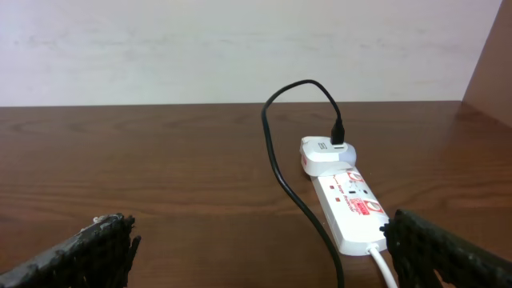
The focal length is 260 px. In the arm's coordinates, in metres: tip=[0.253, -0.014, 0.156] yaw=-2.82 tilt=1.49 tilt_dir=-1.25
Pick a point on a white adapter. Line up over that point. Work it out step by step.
White adapter: pixel (327, 152)
Going straight down, the gripper lands: below the image
Error right in the image ≈ 0.095 m
Error up in the image ≈ 0.227 m
Image right, in the arm's axes = (cos(yaw), sin(yaw)) = (cos(-2.82), sin(-2.82)) = (-0.949, -0.316)
Image up, in the arm's axes = (-sin(yaw), cos(yaw)) = (0.316, -0.949)
Move = error right * image right + error up * image up = 0.095 * (-0.949, -0.316) + 0.227 * (0.316, -0.949) = (-0.018, -0.245) m
New position = tip + move = (0.253, -0.014) + (-0.018, -0.245) = (0.235, -0.259) m
Distance to move = sqrt((-0.018)^2 + (-0.245)^2) = 0.246 m
Lined up to begin with (within 0.02 m)? 0.246 >= 0.02, so no
